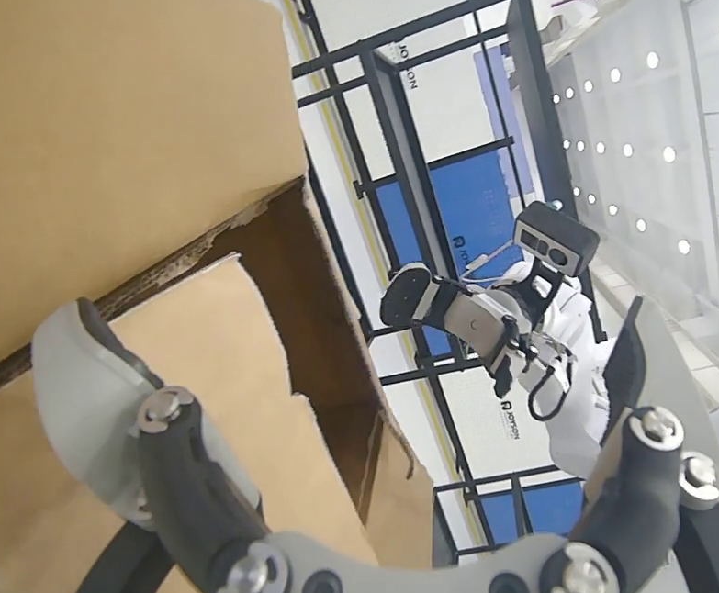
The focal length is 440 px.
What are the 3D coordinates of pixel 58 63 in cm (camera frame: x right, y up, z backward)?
(-9.0, 7.0, -13.7)

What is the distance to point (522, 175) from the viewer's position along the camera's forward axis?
2849 mm

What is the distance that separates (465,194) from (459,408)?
5.490 ft

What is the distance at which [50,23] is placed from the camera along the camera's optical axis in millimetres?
134

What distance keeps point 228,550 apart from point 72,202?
0.121m

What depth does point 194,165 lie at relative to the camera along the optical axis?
0.674 feet

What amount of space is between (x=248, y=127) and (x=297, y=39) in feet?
9.621

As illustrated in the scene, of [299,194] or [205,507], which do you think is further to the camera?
[299,194]

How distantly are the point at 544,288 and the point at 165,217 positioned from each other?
348mm

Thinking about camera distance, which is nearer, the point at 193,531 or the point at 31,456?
the point at 193,531

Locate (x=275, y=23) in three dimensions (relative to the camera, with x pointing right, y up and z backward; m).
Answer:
(-0.059, 0.189, -0.304)

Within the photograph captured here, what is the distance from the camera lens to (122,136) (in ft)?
0.535

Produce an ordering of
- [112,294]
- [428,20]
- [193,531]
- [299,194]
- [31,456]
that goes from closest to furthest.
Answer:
1. [193,531]
2. [31,456]
3. [112,294]
4. [299,194]
5. [428,20]

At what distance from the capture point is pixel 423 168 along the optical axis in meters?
1.250

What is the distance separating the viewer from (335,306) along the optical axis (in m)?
0.399

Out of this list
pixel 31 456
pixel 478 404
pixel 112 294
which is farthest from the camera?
pixel 478 404

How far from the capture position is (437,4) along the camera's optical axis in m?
2.634

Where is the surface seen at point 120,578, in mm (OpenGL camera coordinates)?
(-42, -49, -81)

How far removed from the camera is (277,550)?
0.060 m

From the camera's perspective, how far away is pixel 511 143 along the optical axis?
8.983 ft

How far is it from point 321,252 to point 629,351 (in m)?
0.302

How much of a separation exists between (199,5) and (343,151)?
9.848 feet

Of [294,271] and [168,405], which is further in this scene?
[294,271]
